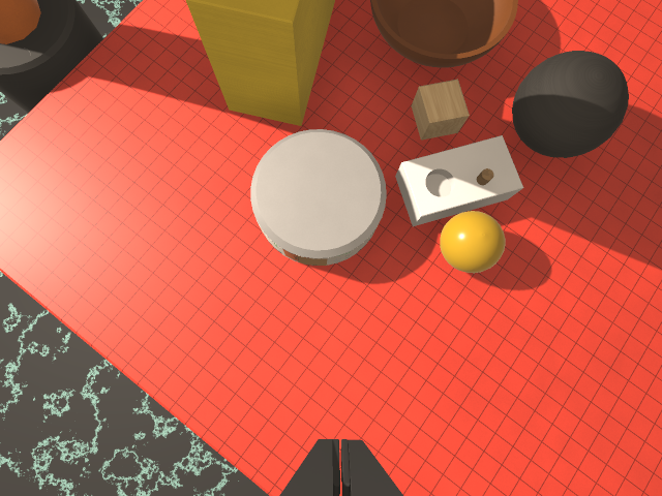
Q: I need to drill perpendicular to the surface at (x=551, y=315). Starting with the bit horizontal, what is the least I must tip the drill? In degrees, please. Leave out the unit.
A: 90
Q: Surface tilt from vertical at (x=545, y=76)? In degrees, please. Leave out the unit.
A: 39
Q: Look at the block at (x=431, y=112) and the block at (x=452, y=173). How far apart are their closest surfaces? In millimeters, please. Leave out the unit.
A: 19
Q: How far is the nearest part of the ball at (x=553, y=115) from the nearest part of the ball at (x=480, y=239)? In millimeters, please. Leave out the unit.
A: 58
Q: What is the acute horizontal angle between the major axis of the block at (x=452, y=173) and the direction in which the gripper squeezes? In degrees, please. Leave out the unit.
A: 18
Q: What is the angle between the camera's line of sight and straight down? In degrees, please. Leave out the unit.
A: 12
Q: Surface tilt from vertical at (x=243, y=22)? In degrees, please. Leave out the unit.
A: 0
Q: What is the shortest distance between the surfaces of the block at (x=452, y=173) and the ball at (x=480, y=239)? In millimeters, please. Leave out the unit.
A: 4
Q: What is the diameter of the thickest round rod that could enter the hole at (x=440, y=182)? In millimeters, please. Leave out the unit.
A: 19
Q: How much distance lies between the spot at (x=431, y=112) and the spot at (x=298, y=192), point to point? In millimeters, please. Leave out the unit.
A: 106
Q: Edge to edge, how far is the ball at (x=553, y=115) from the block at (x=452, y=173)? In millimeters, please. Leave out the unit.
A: 12
